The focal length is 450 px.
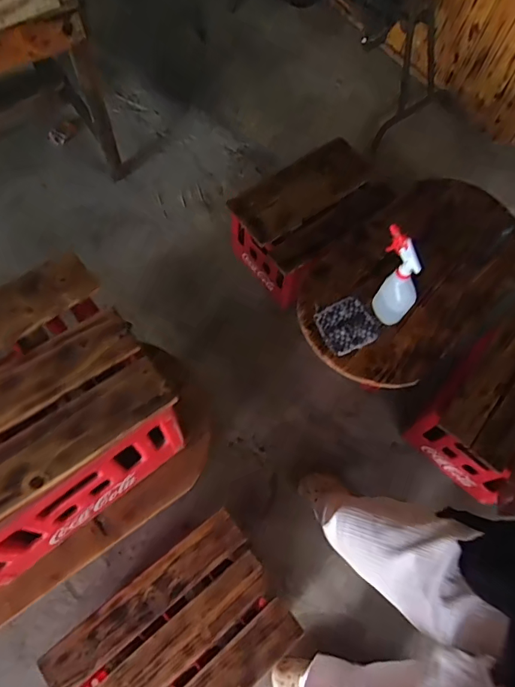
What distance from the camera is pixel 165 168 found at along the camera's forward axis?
1656 mm

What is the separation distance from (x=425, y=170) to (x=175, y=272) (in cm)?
105.6

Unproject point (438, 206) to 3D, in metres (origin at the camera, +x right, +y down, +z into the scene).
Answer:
(0.503, -0.381, 1.243)

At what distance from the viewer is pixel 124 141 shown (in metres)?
1.649

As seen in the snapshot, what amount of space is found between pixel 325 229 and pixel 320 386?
58.7 cm

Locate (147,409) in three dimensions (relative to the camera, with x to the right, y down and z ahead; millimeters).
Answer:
(-163, 98, 660)

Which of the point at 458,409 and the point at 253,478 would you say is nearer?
the point at 458,409

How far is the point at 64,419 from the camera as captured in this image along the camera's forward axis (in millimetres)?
639

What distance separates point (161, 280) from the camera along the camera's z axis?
151.8 centimetres

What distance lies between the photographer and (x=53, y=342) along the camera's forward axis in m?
0.674

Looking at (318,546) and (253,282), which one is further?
(253,282)

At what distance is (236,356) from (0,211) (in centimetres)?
99.2

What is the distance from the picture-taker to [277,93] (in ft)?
6.123

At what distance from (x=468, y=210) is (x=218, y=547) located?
109.0 cm

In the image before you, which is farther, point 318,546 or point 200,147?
point 200,147

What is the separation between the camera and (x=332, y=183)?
1.333 m

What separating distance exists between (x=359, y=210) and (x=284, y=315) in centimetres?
44.6

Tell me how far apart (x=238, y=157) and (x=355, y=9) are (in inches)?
36.61

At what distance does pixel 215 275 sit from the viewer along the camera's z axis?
5.157 feet

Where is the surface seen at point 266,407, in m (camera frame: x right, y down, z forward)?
(0.028, 0.189, 1.326)

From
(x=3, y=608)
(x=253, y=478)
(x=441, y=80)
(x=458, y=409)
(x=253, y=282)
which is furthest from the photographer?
(x=441, y=80)

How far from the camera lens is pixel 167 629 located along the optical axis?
862 mm

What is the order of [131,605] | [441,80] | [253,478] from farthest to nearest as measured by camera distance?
1. [441,80]
2. [253,478]
3. [131,605]
